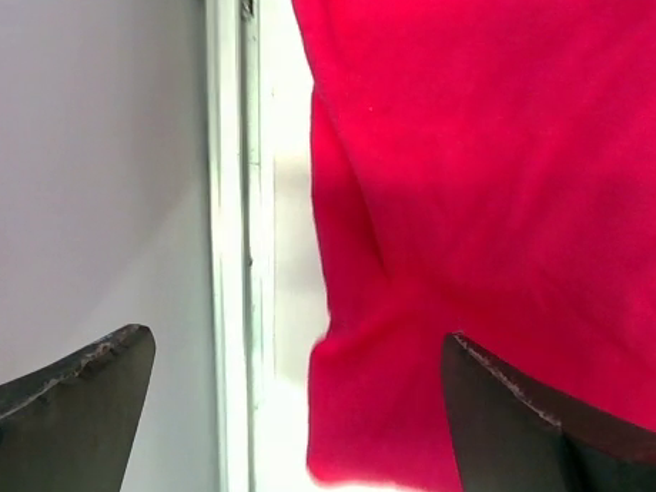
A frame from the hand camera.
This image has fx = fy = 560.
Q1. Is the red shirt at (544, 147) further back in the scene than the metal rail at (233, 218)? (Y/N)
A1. N

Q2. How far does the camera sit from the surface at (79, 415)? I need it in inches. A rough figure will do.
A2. 4

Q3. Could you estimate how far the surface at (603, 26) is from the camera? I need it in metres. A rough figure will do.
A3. 0.15

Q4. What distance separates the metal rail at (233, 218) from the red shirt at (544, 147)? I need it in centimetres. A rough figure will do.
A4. 13

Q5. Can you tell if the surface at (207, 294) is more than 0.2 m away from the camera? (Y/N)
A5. Y

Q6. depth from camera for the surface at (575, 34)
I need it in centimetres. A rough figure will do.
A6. 15

